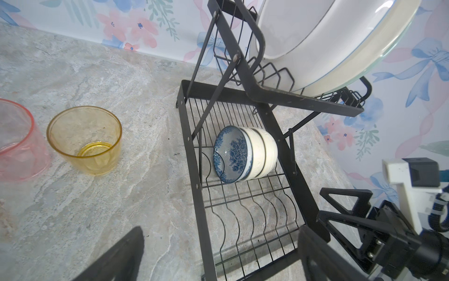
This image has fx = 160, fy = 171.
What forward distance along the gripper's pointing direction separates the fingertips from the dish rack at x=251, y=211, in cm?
20.5
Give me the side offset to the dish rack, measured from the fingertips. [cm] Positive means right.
7.7
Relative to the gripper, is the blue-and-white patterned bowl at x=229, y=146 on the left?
no
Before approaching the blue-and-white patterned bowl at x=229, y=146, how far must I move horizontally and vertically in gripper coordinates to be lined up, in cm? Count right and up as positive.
2.7, -9.2
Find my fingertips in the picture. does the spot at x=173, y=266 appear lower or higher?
lower
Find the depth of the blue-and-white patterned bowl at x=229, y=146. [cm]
38.9
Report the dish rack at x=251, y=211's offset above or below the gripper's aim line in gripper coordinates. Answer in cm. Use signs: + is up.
-21.2
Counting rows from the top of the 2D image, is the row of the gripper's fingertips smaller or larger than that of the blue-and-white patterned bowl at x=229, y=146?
larger
